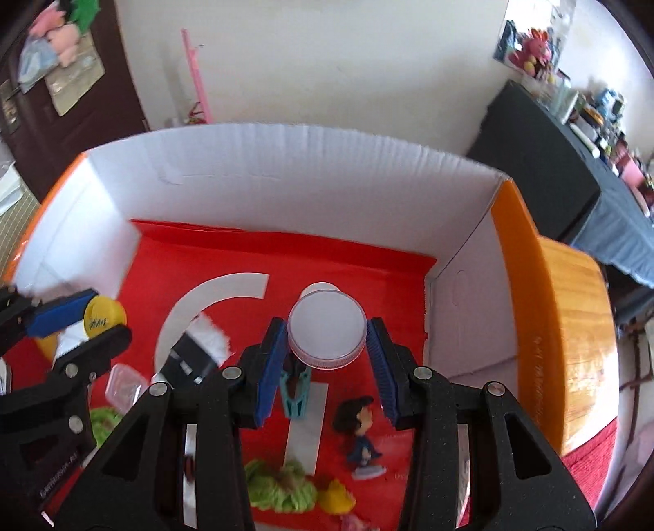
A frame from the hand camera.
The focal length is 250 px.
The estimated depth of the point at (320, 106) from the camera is 39 inches.
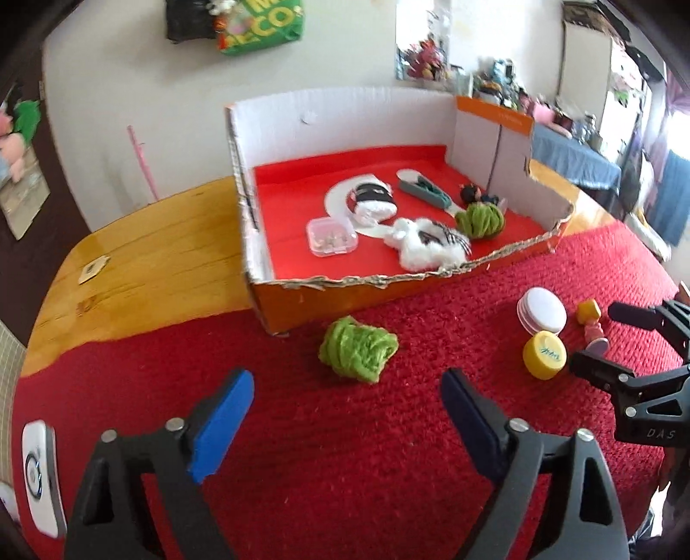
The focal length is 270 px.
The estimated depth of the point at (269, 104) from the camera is 8 inches.
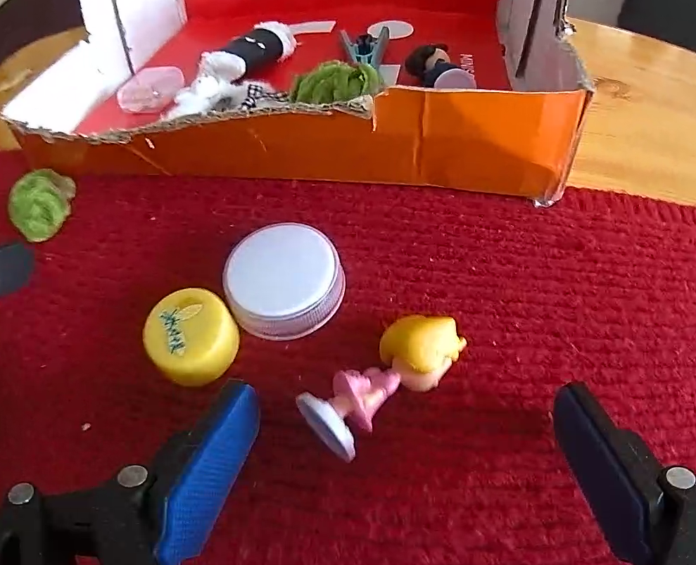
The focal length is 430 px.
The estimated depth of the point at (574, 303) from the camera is 5 inches.
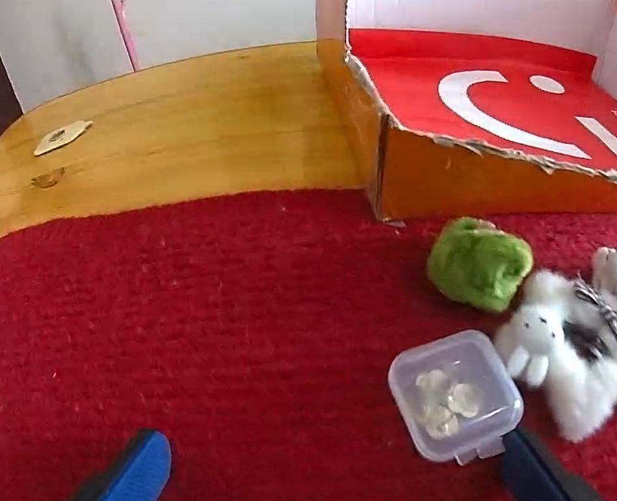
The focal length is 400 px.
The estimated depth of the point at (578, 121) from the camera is 9 inches.
